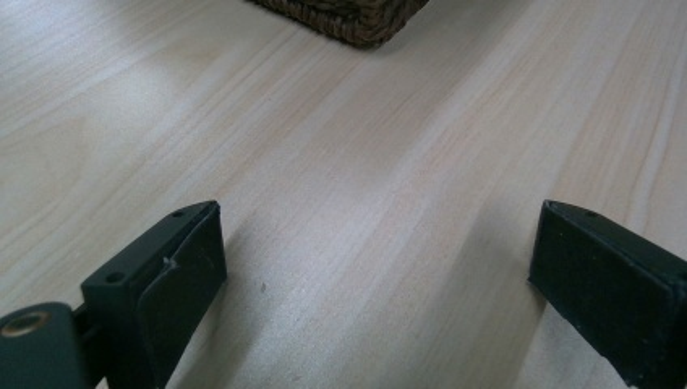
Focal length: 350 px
closer: the table at (324, 162) or the spot at pixel (545, 60) ... The table at (324, 162).
depth at the spot at pixel (170, 179) ... 12.6 cm.
